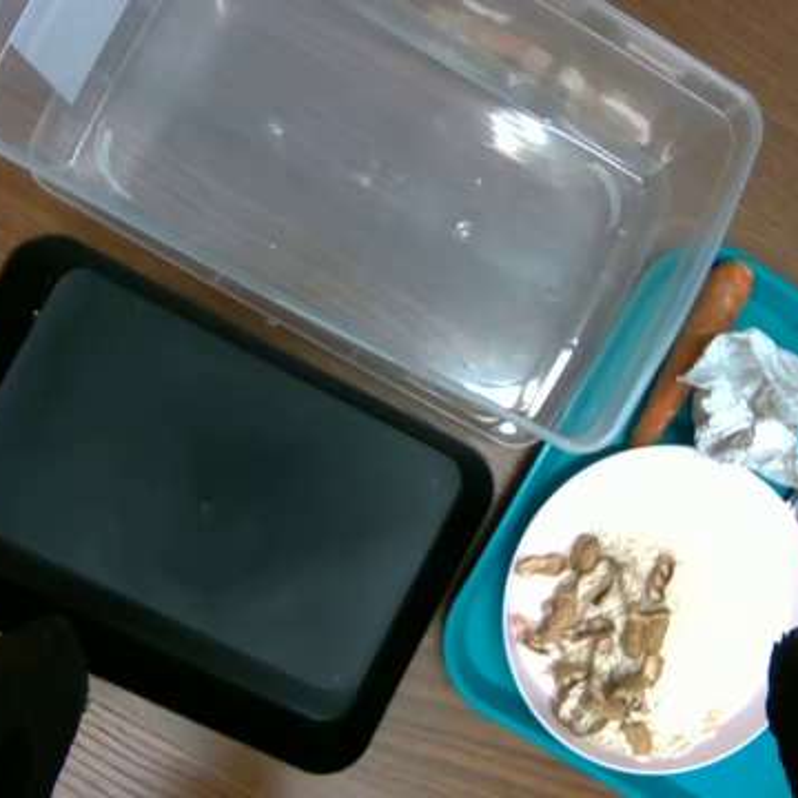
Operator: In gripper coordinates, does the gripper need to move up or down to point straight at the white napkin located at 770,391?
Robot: Down
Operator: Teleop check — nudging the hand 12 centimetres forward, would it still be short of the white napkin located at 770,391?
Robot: Yes
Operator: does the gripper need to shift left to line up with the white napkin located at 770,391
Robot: No
